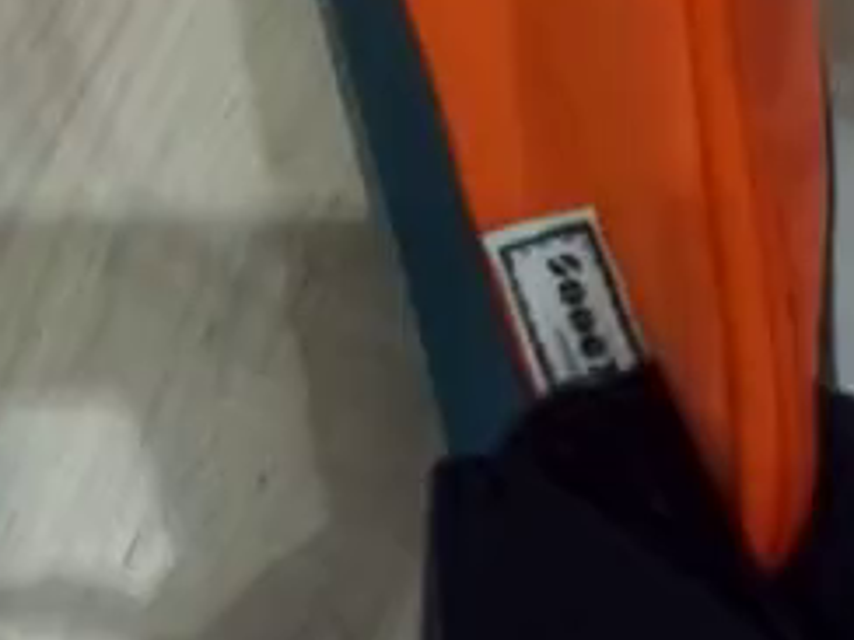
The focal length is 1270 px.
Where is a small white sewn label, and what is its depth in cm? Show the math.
Pixel: (554, 278)
Edges: (514, 318), (616, 280)
Apparent size = √((616 - 514)² + (318 - 280)²) = 109 px
Physical size ≈ 1.6 cm
Distance = focal length · physical size / apparent size = 1270 · 1.6 / 109 = 18.6 cm
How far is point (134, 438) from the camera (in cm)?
23.0
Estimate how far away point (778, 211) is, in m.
0.17
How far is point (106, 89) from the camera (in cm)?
23.3
